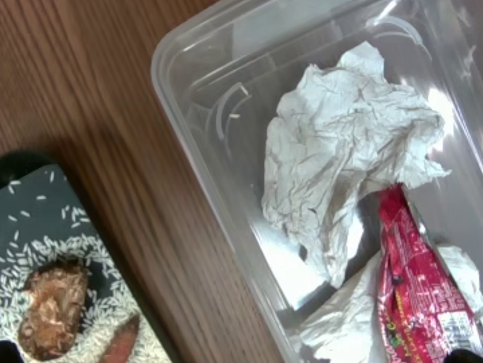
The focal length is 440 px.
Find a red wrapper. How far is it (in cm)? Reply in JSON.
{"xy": [427, 320], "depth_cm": 27.3}
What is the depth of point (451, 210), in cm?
30.8
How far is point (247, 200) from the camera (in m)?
0.300
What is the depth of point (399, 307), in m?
0.274
